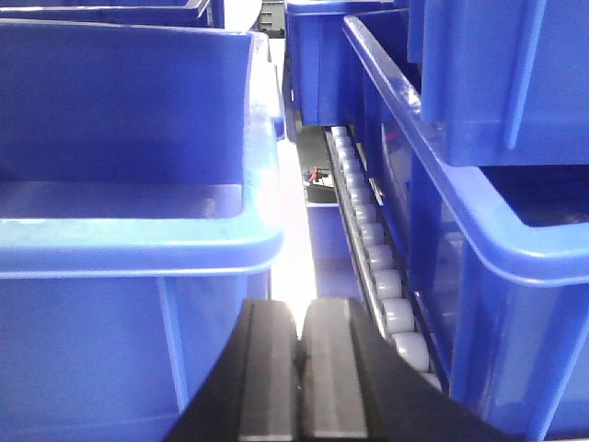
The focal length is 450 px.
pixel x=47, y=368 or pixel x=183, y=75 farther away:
pixel x=183, y=75
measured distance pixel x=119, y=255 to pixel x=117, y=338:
0.080 m
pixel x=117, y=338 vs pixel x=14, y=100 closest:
pixel x=117, y=338
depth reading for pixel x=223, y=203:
0.493 m
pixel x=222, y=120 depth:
0.485 m
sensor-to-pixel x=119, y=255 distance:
0.143 m
